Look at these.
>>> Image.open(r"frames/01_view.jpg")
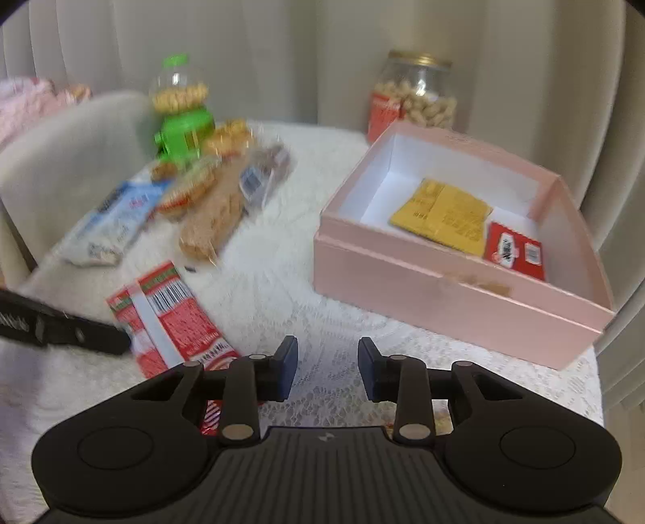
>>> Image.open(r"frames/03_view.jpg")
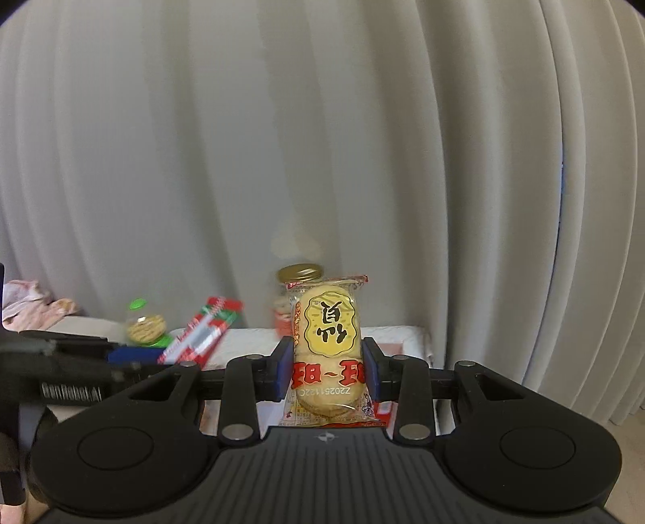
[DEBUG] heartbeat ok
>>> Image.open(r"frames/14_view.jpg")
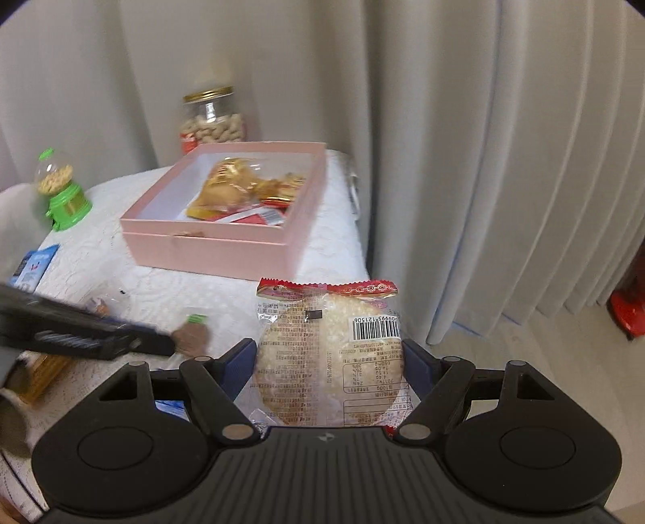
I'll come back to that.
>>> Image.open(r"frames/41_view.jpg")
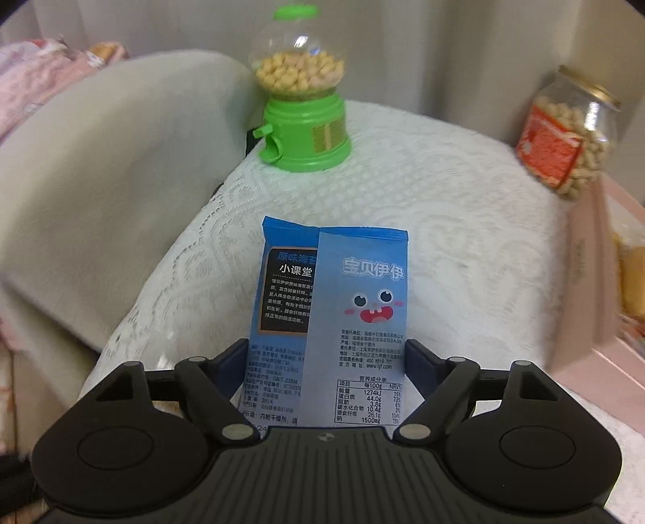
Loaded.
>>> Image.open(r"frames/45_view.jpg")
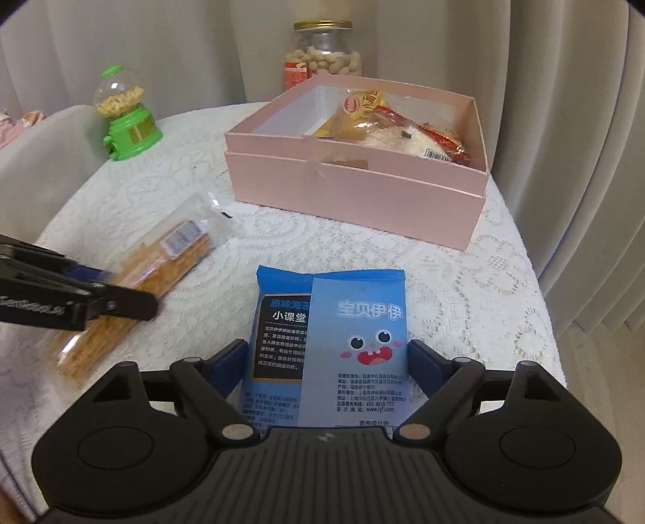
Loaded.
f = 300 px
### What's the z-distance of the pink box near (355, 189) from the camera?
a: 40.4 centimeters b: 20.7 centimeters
b

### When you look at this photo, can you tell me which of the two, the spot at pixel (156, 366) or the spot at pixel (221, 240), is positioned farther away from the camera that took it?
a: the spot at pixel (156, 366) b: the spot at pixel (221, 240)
b

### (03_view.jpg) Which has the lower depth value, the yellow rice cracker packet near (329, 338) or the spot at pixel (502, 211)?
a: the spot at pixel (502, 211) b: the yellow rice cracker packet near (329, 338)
b

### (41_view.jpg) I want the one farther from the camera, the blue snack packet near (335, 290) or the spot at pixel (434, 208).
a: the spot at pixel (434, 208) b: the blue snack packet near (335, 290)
a

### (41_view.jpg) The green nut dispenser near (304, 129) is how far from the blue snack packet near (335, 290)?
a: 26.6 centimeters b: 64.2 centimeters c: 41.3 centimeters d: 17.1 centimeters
d

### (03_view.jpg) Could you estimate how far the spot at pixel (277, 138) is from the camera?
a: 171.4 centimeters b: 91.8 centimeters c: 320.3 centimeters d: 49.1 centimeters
d

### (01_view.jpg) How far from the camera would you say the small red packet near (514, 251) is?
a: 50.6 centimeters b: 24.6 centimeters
b

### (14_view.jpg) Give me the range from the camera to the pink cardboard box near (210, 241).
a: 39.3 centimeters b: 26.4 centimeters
b

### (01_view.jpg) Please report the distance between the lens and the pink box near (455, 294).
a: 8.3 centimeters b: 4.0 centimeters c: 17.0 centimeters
c

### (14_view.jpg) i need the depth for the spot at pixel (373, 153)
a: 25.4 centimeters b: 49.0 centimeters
b

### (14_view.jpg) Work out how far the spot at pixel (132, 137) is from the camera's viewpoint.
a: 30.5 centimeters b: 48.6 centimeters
b

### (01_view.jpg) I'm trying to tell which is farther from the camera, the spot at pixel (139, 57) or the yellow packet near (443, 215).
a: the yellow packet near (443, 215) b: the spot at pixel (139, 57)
b

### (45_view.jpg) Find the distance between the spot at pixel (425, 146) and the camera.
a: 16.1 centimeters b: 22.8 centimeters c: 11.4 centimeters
b

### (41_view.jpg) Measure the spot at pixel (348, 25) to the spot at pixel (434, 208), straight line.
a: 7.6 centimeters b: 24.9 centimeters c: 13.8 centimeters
b

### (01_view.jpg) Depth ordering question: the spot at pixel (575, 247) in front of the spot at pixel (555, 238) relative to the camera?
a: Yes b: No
a

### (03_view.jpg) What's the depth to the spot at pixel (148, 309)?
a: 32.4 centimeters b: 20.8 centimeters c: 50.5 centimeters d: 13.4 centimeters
c

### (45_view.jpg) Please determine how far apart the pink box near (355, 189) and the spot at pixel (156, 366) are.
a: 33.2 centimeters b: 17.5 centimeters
b

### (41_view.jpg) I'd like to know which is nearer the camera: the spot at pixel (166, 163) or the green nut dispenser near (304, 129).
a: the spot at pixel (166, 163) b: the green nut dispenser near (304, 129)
a

